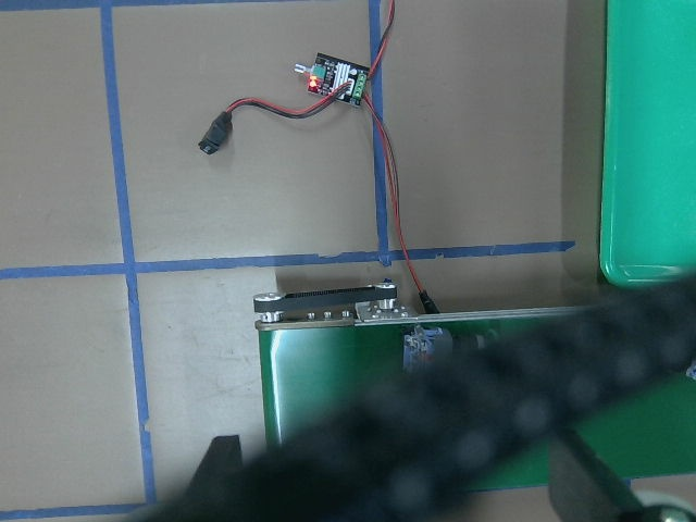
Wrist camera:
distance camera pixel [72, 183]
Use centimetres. Around 46.4 cm
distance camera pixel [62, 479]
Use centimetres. Around 49.3 cm
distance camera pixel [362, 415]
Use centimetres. Around 15.1 cm
